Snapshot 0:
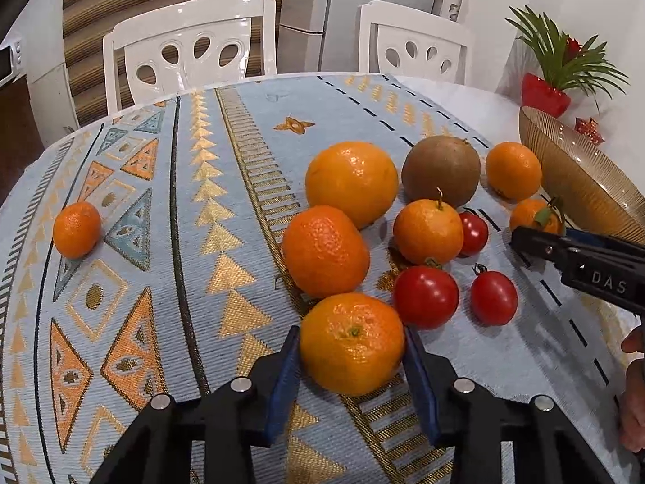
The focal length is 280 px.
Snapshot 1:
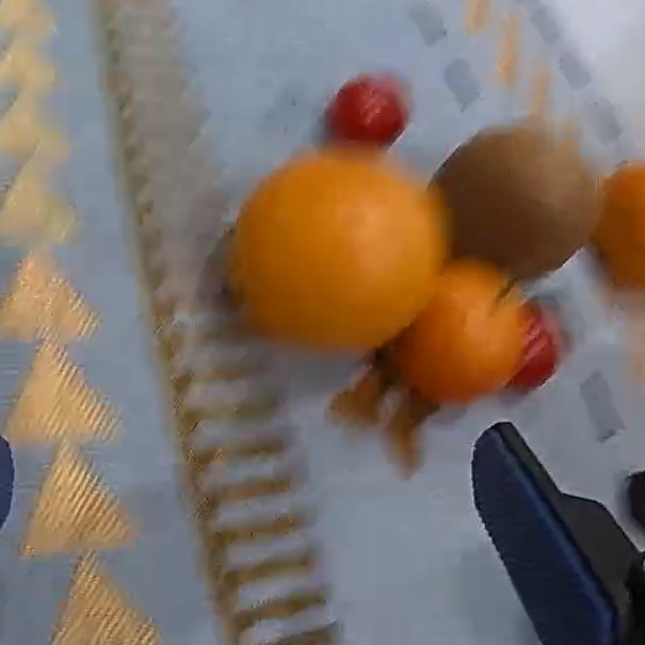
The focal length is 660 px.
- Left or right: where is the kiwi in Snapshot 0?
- right
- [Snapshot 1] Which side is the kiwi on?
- right
